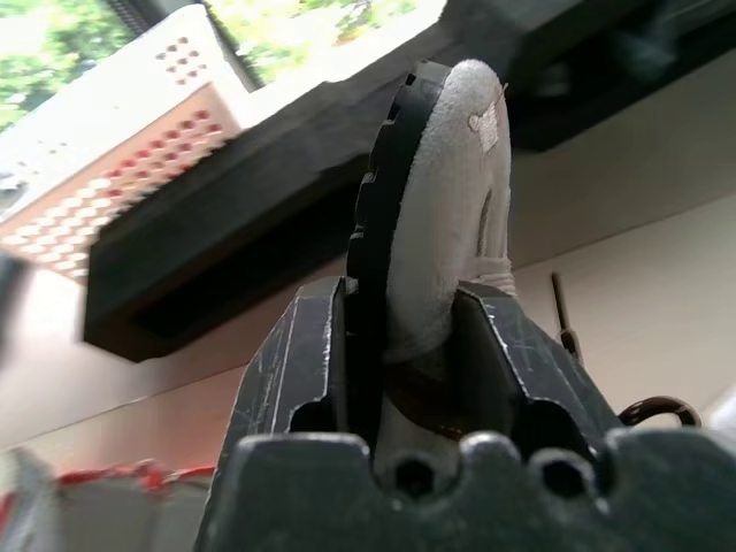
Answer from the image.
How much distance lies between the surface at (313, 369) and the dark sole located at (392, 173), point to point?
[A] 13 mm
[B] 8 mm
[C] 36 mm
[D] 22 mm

C

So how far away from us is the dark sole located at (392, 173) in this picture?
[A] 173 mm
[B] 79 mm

B

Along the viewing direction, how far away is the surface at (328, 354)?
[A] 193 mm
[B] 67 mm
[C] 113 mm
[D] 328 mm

B

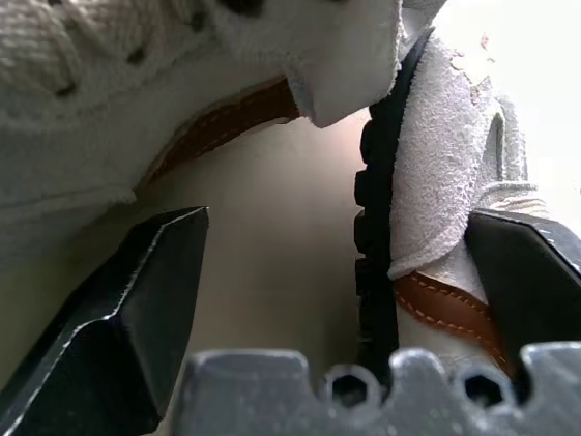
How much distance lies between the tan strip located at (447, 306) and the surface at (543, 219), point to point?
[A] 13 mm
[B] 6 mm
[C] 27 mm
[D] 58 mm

C

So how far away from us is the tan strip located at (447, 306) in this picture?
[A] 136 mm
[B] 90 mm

B

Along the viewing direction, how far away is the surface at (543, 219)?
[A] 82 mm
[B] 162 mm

A

